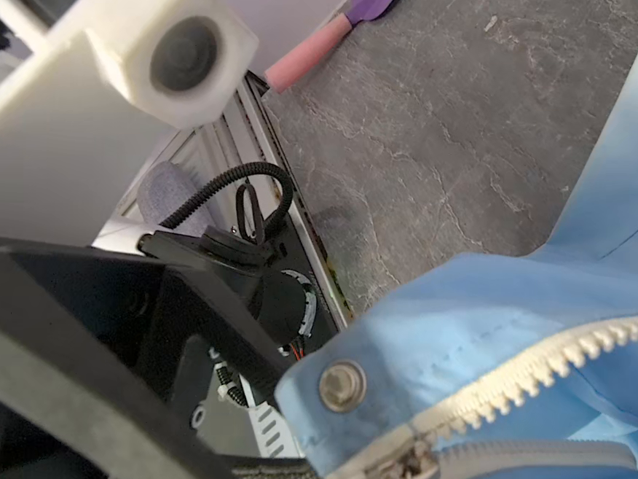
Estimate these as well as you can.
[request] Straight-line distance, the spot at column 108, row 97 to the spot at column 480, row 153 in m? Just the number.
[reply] 0.31
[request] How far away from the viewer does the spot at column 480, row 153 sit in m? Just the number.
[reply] 0.38
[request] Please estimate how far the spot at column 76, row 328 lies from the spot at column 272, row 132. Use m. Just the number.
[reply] 0.47
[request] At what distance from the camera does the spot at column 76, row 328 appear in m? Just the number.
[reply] 0.10
